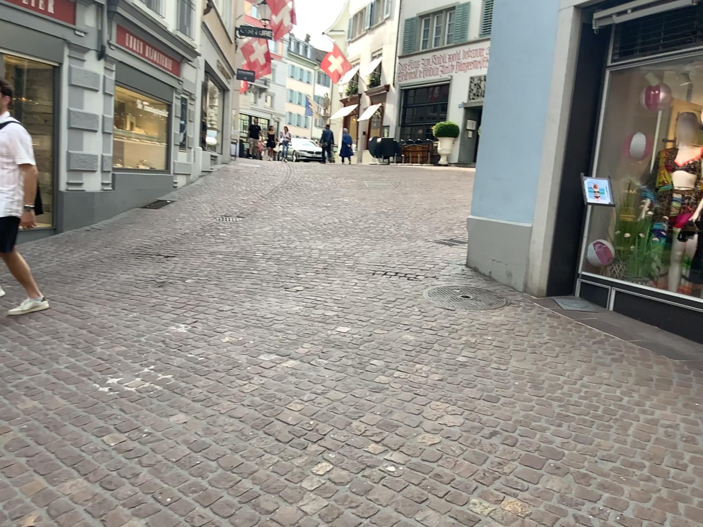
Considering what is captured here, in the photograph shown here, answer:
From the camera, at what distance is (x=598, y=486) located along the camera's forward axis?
2375 millimetres

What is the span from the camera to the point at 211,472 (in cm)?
245

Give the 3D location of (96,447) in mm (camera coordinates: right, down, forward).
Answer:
(-1142, 841, 2670)

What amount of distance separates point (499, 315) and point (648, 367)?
1.28 metres

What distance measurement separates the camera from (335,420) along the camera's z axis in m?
2.92

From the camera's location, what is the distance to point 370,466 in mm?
2490

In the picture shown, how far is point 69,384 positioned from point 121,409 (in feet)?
1.79

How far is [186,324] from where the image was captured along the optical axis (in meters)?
4.48

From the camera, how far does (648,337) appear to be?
448 centimetres

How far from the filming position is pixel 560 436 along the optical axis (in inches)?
110

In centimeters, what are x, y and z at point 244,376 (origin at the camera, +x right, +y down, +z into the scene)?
(-61, 67, 349)

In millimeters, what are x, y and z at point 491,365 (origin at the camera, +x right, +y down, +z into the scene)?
(929, 646, 3721)

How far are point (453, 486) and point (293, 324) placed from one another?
2.32 metres

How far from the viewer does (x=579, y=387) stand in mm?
3408

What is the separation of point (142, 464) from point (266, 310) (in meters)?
2.35

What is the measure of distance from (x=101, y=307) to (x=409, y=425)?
314 cm

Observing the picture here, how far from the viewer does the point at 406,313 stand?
4.80 metres

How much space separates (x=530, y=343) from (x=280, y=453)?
227 cm
